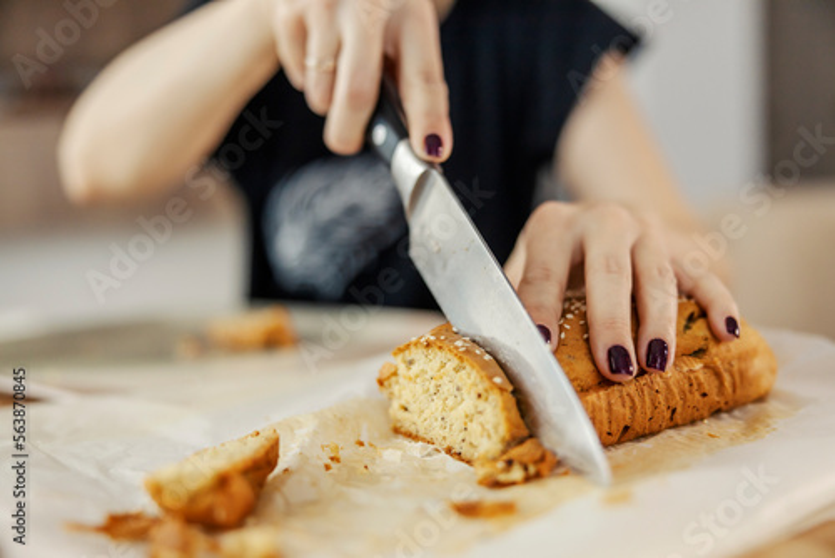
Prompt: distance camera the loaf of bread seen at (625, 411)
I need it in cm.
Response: 45.8 cm

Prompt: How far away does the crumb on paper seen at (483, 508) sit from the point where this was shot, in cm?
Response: 39.6 cm

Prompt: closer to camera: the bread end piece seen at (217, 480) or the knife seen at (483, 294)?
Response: The bread end piece

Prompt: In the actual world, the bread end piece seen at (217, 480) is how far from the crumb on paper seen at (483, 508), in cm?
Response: 9.8 cm

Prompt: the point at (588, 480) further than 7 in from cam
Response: Yes

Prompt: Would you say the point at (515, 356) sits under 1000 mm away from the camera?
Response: Yes

